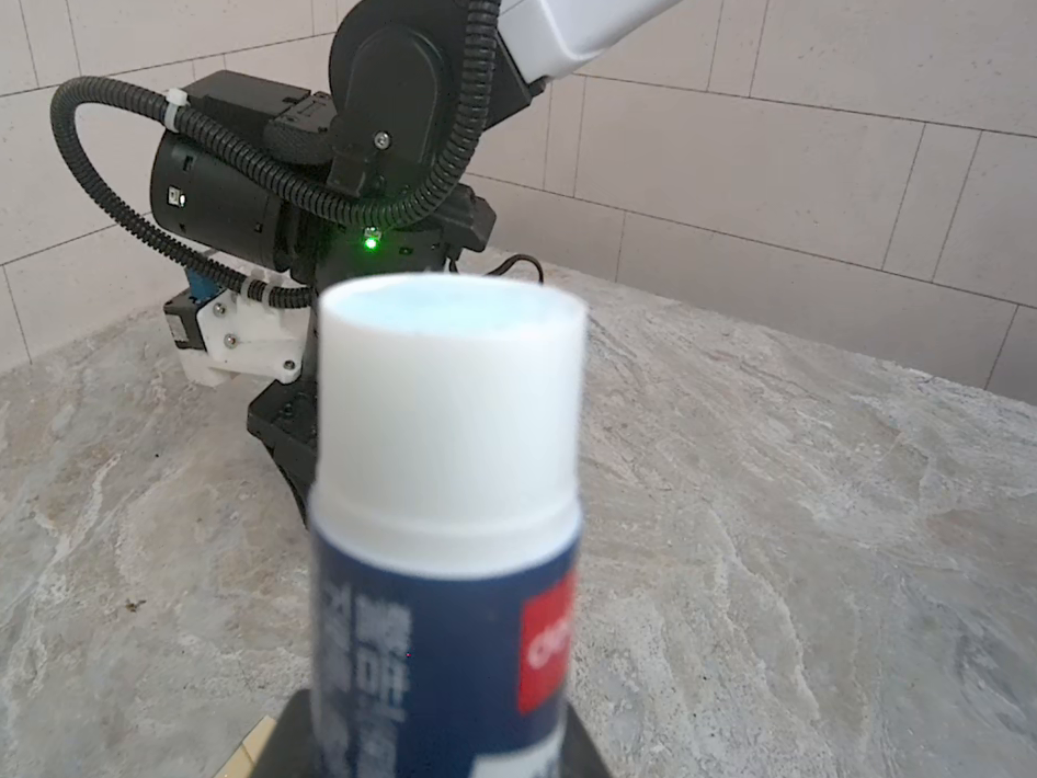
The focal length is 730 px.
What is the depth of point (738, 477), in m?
0.484
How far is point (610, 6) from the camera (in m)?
0.238
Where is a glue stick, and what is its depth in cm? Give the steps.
Pixel: (446, 511)
Edge pixels: (313, 594), (573, 601)
Span in pixels = sqrt((573 - 313)^2 + (601 - 594)^2) = 260 px
Physical span: about 2.2 cm
Depth = focal length * physical span / span in pixels = 730 * 2.2 / 260 = 6.2 cm
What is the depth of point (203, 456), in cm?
50.6
